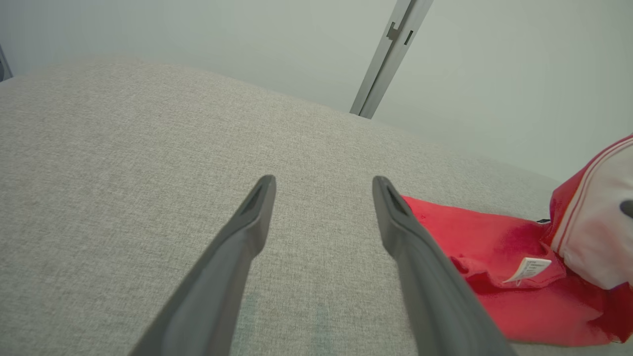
Looking at this photo, what's the depth of point 374,252?
Answer:
0.205 m
How far off is point 289,276 from whoever took this picture?
Answer:
0.170 m
What's the distance to point 263,31 from the camera position?
Answer:
0.588 m
Do you think point 103,182 or point 481,198 is closer to the camera?
Answer:
point 103,182
How far is it from point 171,327 over to point 374,252?
Answer:
0.178 m
Estimate how far from the lens point 110,333 is.
Answer:
0.119 m
How far off is point 171,327 from whoever took this picture?
Answer:
0.050 m
how far away is point 289,276 from point 263,31
Answer:
0.600 m
